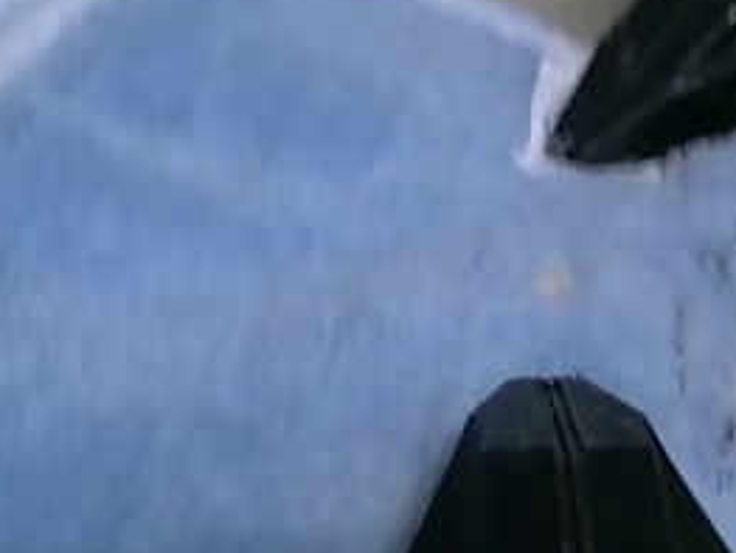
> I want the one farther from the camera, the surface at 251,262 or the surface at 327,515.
surface at 251,262
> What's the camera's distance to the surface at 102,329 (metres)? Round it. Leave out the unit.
0.15
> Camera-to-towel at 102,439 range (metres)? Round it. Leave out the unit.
0.14
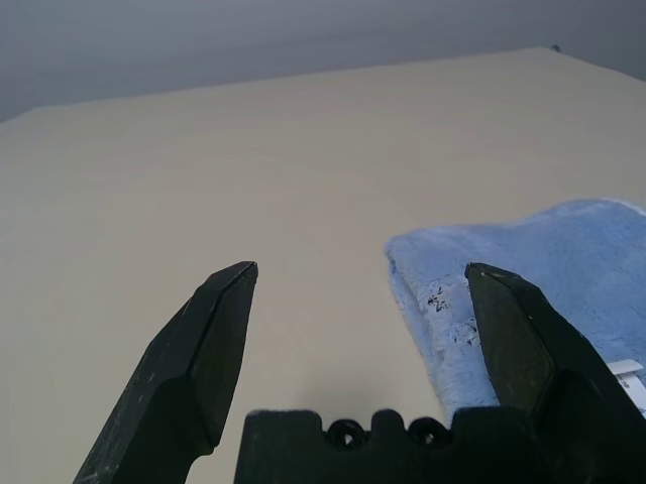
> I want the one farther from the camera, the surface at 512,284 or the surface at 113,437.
surface at 512,284
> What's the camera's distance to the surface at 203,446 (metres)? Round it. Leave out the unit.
0.09
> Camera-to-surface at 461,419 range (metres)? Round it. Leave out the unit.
0.06
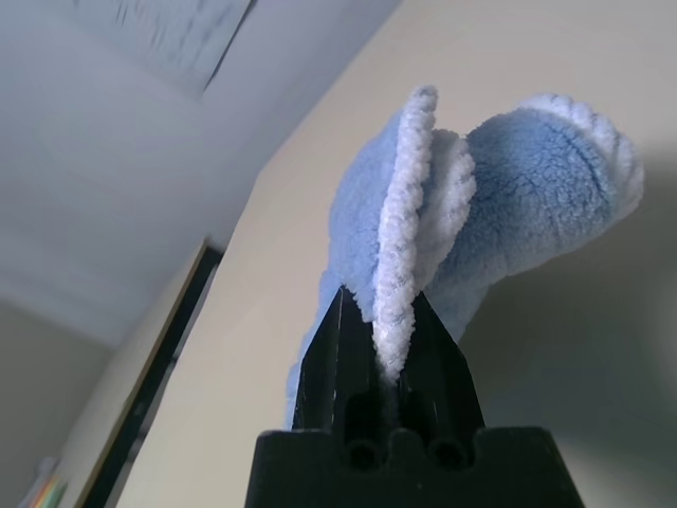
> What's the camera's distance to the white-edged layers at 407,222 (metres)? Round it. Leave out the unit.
0.09
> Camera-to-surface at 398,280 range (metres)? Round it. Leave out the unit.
0.09
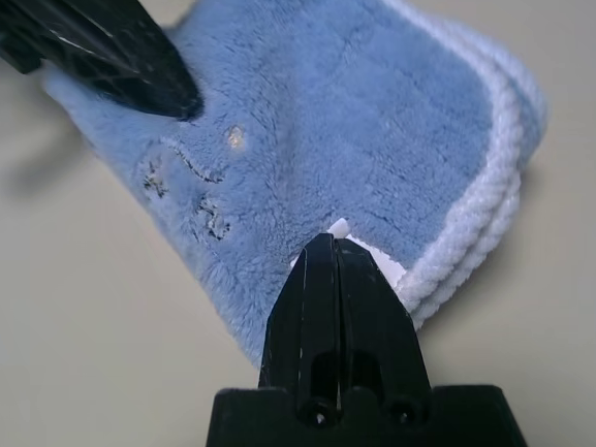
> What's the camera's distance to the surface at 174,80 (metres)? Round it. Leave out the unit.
0.16
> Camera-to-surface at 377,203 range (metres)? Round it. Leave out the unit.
0.14
